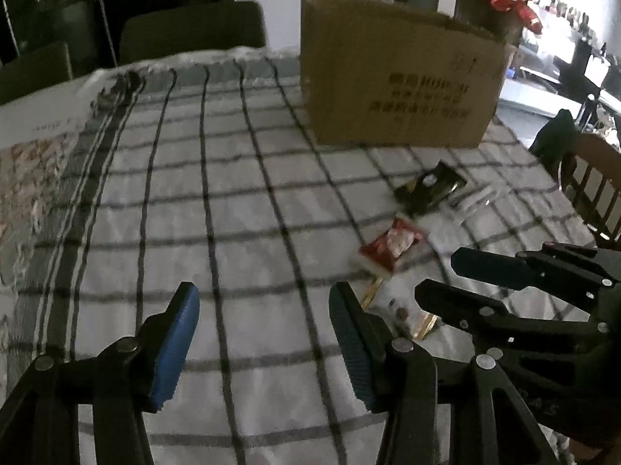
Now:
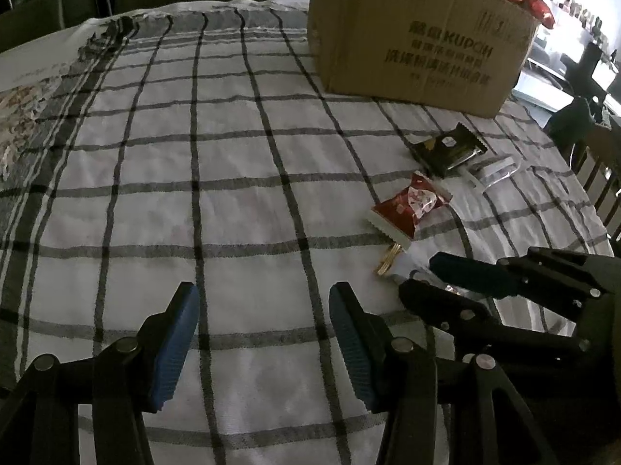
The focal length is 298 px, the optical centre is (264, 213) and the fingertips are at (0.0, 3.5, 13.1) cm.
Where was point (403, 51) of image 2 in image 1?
[384, 101]
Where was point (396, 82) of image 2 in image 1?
[381, 128]
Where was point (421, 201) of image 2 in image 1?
[399, 241]
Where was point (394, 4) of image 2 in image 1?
[373, 59]
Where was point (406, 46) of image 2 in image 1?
[386, 96]
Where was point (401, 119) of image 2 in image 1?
[387, 163]
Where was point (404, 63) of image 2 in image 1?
[386, 111]
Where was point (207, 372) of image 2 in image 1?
[228, 388]
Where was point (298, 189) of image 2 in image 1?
[295, 238]
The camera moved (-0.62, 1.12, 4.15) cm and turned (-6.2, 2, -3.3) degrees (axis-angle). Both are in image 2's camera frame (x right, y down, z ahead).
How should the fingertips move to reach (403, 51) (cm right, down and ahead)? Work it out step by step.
In image 1: (384, 101)
Lens distortion: too large to triangulate
Depth ≈ 22.2 cm
Right of the camera ≈ 12.7 cm
Down from the camera ≈ -14.8 cm
From the fingertips = (right, down, depth) − fingertips = (12.7, -14.8, 22.2) − (0.0, 3.5, 13.1) = (12.7, -18.3, 9.1) cm
Would the fingertips close on that exact spot? no
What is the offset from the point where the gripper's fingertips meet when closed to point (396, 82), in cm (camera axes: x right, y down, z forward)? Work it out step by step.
In image 1: (381, 128)
Lens distortion: too large to triangulate
Depth ≈ 25.2 cm
Right of the camera ≈ 13.0 cm
Down from the camera ≈ -12.9 cm
From the fingertips = (right, down, depth) − fingertips = (13.0, -12.9, 25.2) − (0.0, 3.5, 13.1) = (13.0, -16.4, 12.1) cm
Would the fingertips close on that exact spot? no
